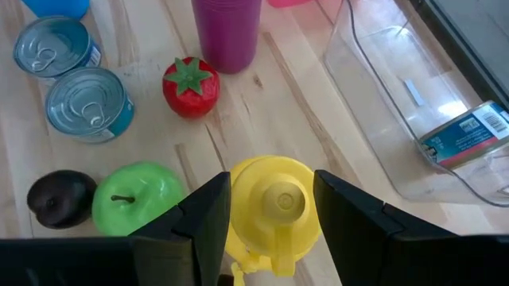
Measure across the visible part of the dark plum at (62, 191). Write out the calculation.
Actual size: about 5.5 cm
Endpoints: (62, 170), (62, 228)
Apparent size = 228 - 170 = 58 px
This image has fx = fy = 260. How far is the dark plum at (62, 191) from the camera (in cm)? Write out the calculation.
Depth = focal length * actual size / apparent size = 260 * 5.5 / 58 = 24.7 cm
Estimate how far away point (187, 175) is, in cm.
29.9
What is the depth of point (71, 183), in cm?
24.6
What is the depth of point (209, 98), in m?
0.277
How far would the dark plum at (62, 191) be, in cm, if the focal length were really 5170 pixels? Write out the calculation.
Depth = focal length * actual size / apparent size = 5170 * 5.5 / 58 = 490.3 cm
